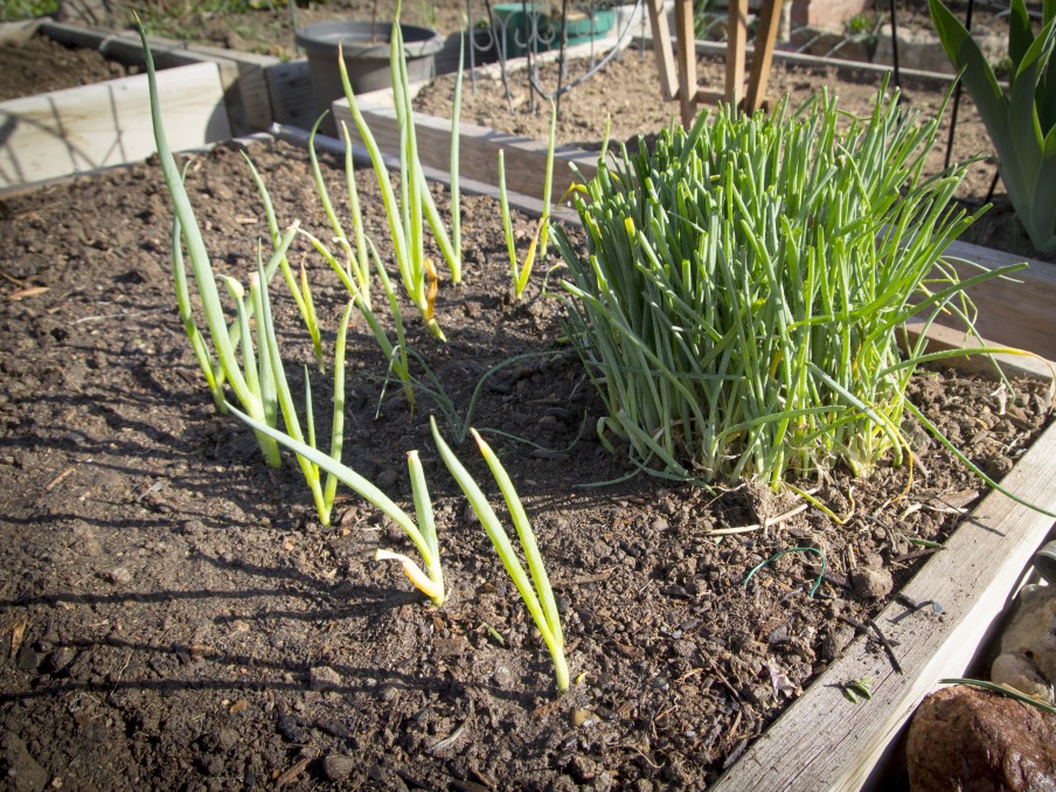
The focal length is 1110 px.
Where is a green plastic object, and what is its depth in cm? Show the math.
Pixel: (546, 27)
Endpoints: (497, 27), (616, 23)
Size in the image = √((616 - 497)² + (27 - 23)²) = 119 px
Physical size ≈ 40.0 cm
Depth = focal length × physical size / size in the image = 1110 × 40.0 / 119 = 373.1 cm
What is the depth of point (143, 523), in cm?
175.7
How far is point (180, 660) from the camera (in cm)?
159.8
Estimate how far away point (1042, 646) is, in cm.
172.5
